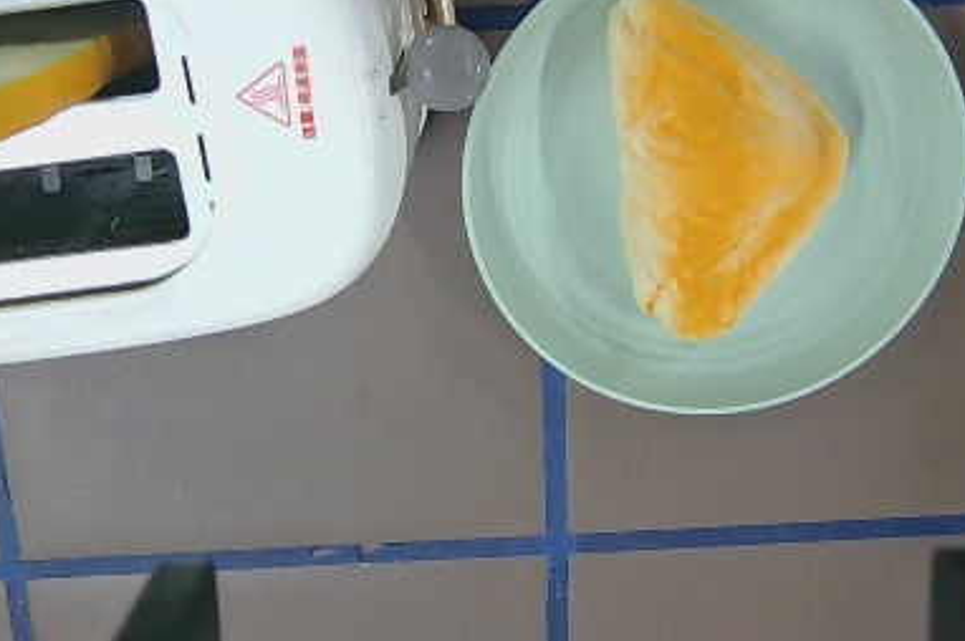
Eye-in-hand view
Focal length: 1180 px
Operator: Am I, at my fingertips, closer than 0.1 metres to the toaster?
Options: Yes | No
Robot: No
